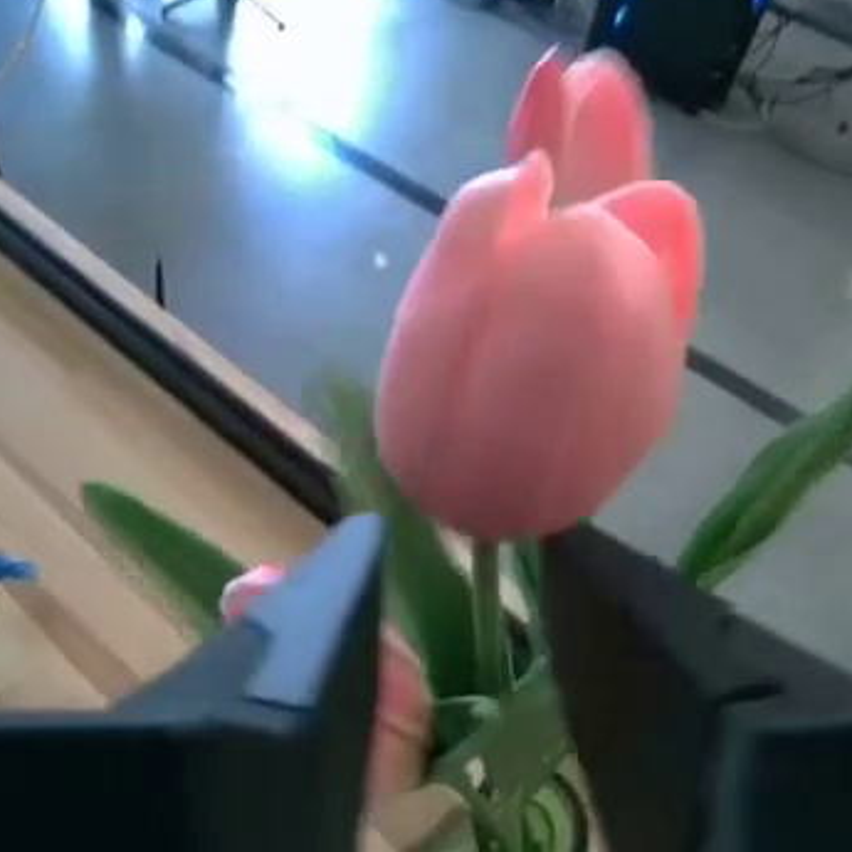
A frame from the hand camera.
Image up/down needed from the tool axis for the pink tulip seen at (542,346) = Up.
